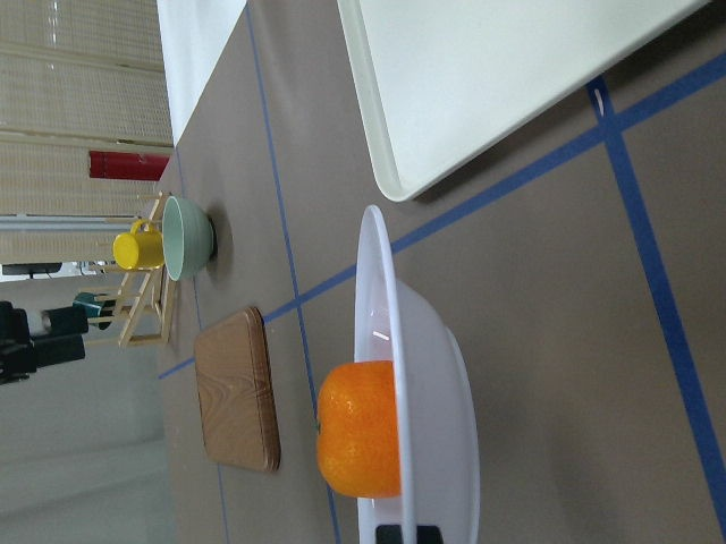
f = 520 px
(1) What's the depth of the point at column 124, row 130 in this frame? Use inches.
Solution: roughly 72.8 inches
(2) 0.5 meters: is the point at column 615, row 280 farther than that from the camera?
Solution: nope
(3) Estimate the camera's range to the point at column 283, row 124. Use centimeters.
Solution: roughly 60.6 centimeters
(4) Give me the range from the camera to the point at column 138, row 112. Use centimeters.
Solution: roughly 190.9 centimeters
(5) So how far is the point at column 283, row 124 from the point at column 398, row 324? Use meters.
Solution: roughly 0.487 meters
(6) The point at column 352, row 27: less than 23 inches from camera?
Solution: yep
